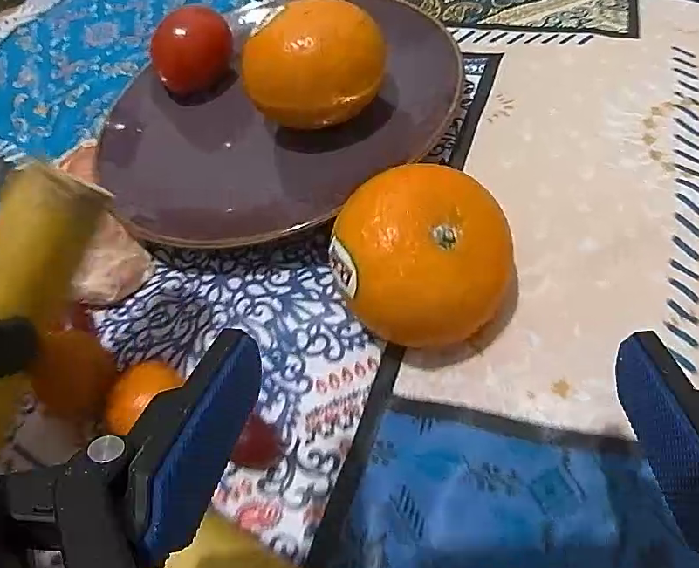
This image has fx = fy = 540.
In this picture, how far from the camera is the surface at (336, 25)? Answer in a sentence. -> The camera is separated from the surface at (336, 25) by 21.2 centimeters.
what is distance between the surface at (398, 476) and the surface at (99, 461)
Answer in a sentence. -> The 3D distance between the surface at (398, 476) and the surface at (99, 461) comes to 11.4 centimeters.
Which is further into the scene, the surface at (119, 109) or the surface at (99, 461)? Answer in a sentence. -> Of the surface at (119, 109) and the surface at (99, 461), the camera is farther from the surface at (119, 109).
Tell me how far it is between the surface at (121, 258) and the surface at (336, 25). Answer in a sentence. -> The surface at (121, 258) and the surface at (336, 25) sit about 14.0 centimeters from each other.
